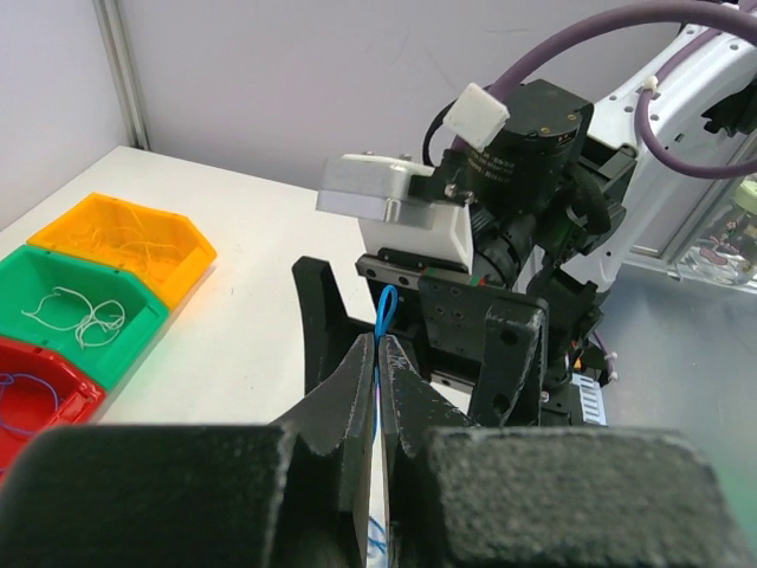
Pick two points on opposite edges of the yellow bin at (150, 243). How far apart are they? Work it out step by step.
Real size ≈ 18.5 cm
Opposite edges: (66, 211), (201, 274)
Apparent size = √((201 - 66)² + (274 - 211)²) = 149 px
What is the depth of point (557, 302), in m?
0.534
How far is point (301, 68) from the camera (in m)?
0.752
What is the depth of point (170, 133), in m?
0.879
